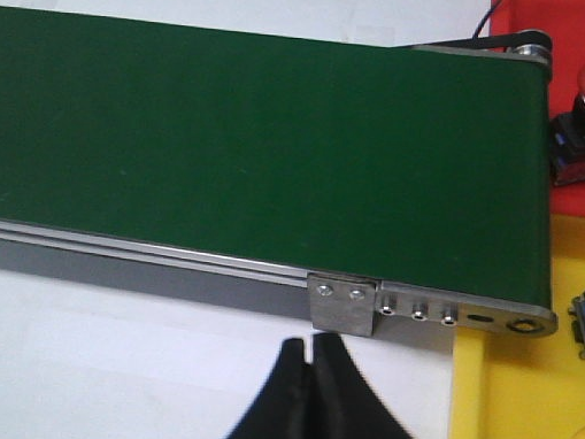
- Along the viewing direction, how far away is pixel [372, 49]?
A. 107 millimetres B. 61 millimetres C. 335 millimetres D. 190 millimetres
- C.
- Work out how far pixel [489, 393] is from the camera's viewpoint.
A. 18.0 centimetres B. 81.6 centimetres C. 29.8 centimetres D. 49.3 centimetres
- C.
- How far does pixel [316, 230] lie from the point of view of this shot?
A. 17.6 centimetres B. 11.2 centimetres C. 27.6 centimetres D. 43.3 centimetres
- C.
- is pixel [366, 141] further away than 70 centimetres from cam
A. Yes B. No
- B.
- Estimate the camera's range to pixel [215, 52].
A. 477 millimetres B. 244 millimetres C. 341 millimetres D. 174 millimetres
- C.
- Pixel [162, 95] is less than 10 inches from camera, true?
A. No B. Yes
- A.
